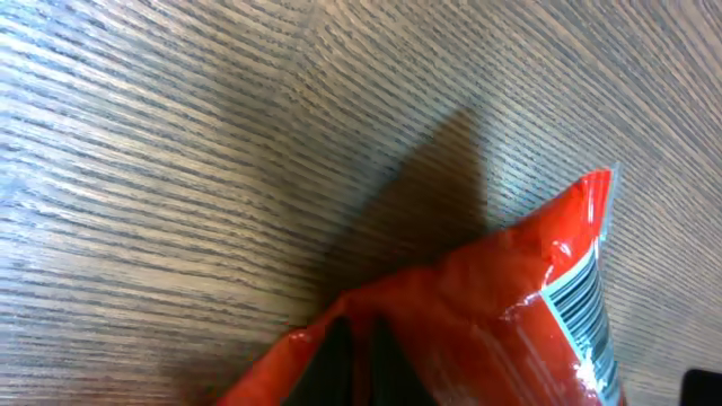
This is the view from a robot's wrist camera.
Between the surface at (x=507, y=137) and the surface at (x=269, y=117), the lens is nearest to the surface at (x=269, y=117).
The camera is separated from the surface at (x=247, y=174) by 8.1 cm.
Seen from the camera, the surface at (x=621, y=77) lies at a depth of 11.2 cm.
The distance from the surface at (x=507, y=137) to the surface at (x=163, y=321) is 10.2 cm.
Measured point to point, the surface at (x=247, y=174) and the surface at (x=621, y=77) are 11.5 cm apart.
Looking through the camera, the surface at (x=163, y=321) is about 8.6 cm away.
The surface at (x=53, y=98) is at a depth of 6.3 cm.
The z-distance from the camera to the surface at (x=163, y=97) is 6.9 cm.
